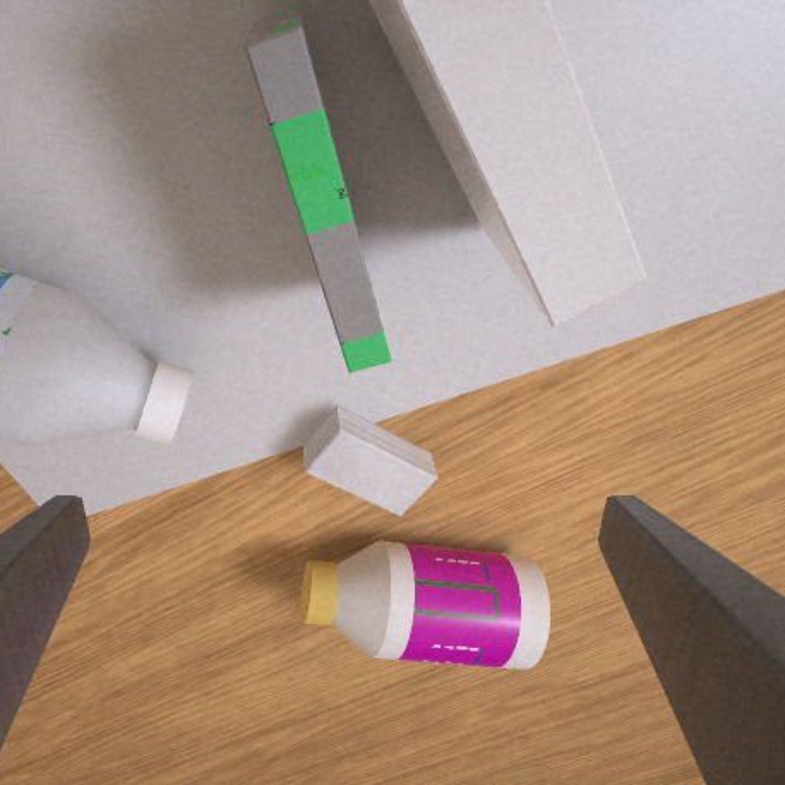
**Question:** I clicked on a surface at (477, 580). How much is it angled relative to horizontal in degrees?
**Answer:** about 77°

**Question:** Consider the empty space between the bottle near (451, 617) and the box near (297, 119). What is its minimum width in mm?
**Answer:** about 133 millimetres

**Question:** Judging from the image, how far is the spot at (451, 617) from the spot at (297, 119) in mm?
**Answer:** about 229 millimetres

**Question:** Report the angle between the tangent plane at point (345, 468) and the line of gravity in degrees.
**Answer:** about 90°

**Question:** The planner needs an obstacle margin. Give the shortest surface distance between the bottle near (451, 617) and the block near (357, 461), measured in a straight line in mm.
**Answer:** about 21 millimetres

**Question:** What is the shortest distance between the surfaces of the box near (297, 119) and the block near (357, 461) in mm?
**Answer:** about 58 millimetres

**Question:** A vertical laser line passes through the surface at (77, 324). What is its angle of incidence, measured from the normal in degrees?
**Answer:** about 78°

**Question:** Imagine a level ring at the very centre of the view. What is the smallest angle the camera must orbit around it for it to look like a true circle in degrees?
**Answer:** about 35°

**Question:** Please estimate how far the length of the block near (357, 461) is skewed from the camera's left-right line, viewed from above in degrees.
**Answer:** about 37°

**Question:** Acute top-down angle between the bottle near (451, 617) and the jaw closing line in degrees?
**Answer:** about 13°

